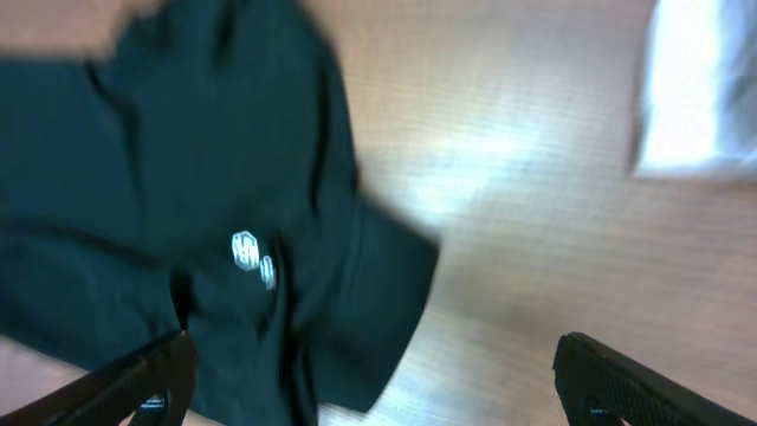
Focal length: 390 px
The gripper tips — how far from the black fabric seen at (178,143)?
0.304 m
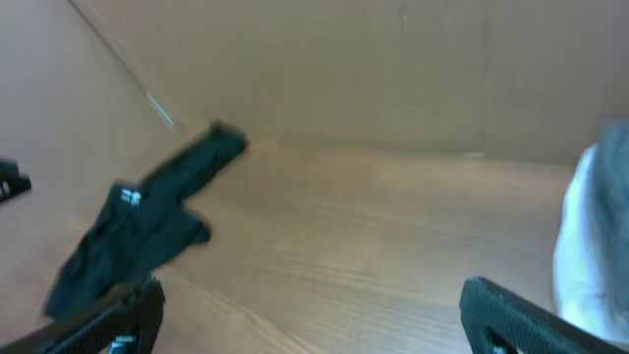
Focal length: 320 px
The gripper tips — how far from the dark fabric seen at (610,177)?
0.422 m
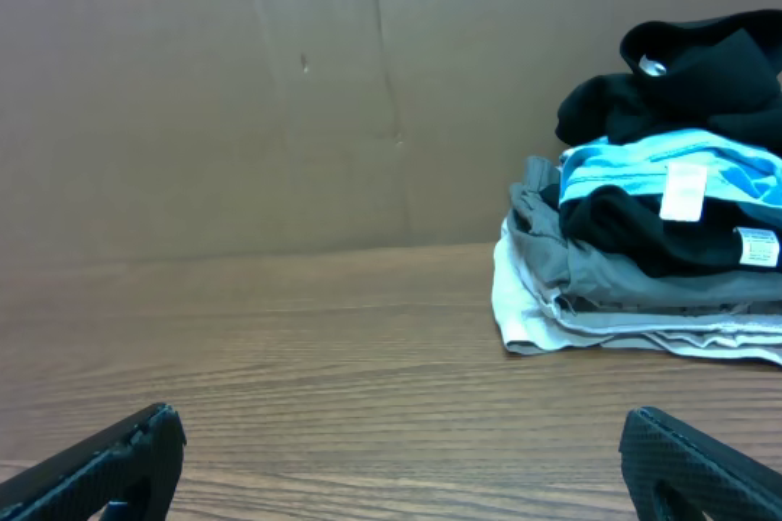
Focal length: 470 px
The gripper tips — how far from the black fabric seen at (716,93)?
0.421 m
